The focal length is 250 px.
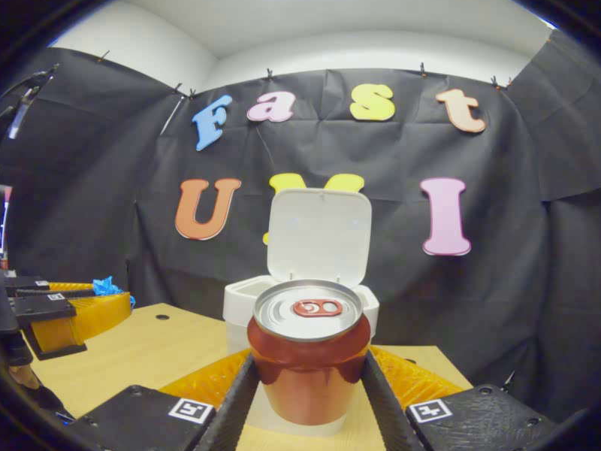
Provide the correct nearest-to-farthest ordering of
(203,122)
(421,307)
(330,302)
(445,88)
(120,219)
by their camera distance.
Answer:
(330,302) → (421,307) → (445,88) → (120,219) → (203,122)

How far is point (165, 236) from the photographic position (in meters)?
0.984

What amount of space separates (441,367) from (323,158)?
90.7cm

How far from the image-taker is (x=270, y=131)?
97.6cm

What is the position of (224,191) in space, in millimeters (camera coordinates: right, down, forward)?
(-318, -165, 962)

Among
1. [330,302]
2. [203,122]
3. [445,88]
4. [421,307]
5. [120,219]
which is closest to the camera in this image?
[330,302]

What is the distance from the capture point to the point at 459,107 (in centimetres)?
71.6

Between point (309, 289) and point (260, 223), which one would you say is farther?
point (260, 223)

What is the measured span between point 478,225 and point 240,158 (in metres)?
0.971

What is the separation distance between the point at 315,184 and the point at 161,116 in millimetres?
1080

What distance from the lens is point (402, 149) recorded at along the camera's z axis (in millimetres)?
804

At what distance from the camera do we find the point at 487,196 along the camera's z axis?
642mm

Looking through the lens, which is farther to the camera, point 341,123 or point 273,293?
point 341,123

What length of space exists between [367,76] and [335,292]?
1199mm

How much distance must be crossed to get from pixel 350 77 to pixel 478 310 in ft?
4.074

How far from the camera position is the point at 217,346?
61.0cm

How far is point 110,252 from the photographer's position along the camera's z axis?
0.893 meters

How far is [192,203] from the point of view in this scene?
989 millimetres

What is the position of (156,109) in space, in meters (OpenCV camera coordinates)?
(-0.854, -0.799, 1.073)

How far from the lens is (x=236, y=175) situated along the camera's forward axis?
3.176 feet

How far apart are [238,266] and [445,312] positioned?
0.769 metres

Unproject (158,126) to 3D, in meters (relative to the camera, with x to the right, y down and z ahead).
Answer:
(-0.825, -0.666, 1.102)

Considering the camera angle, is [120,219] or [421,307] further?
[120,219]
